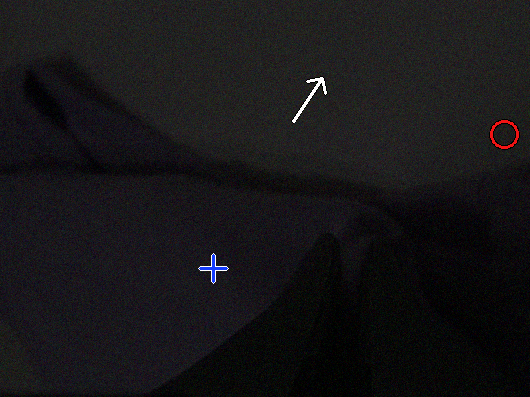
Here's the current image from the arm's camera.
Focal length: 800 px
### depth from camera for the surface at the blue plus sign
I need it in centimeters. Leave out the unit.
19.9

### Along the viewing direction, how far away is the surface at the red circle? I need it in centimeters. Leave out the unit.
13.1

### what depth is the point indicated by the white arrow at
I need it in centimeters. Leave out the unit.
16.0

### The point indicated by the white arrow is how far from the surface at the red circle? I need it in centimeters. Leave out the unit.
4.3

